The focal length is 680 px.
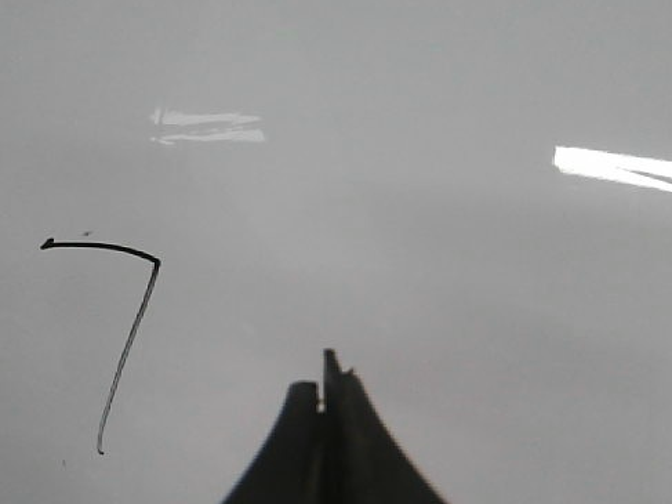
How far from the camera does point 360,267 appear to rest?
1.214 ft

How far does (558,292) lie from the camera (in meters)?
0.333

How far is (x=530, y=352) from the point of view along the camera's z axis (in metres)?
0.340

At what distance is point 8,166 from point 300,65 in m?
0.216

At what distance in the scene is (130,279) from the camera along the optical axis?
426 millimetres

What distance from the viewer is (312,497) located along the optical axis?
0.263 feet

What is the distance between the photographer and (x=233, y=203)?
1.302 ft

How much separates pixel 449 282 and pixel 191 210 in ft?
0.528

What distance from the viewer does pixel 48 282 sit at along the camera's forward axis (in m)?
0.448

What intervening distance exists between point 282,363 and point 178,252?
3.69 inches

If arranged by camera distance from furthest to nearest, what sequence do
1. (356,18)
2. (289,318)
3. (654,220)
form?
(289,318)
(356,18)
(654,220)

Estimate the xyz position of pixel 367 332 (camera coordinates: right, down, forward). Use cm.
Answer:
(1.7, 4.4, 37.1)

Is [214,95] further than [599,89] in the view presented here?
Yes

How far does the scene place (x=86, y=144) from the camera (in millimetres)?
428

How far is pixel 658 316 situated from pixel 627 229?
42mm

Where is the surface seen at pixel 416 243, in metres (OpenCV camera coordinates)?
(0.042, -0.004, 0.358)

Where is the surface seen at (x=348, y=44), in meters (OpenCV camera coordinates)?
(0.007, -0.112, 0.366)

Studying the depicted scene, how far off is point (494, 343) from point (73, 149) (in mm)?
285

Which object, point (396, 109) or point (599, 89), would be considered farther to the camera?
point (396, 109)

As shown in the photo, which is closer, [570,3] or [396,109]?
[570,3]

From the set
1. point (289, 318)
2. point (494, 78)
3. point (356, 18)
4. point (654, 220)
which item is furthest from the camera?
point (289, 318)

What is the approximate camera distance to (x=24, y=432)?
46.3 centimetres

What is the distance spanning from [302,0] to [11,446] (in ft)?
1.162
